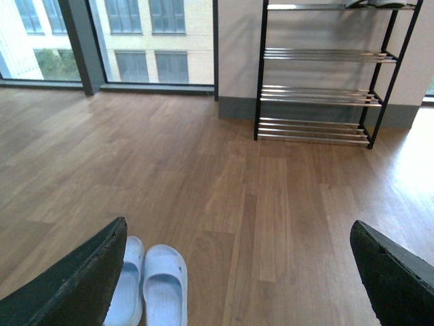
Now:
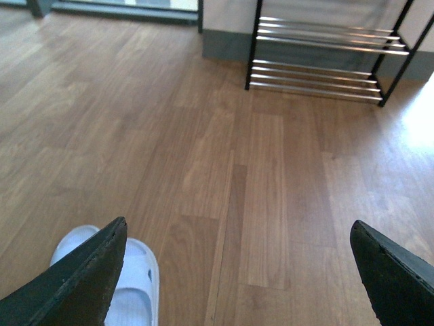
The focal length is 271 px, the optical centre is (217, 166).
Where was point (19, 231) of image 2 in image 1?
hidden
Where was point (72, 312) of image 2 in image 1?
on the gripper
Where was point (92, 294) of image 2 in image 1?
on the gripper
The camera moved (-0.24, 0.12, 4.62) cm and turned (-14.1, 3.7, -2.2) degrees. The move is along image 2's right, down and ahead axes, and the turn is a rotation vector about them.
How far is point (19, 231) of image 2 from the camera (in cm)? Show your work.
Match in image 1: hidden, so can't triangulate
Estimated depth ~ 55.0 cm
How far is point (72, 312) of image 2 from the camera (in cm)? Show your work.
Match in image 1: it moves with the camera, so can't triangulate
Estimated depth ~ 6.7 cm
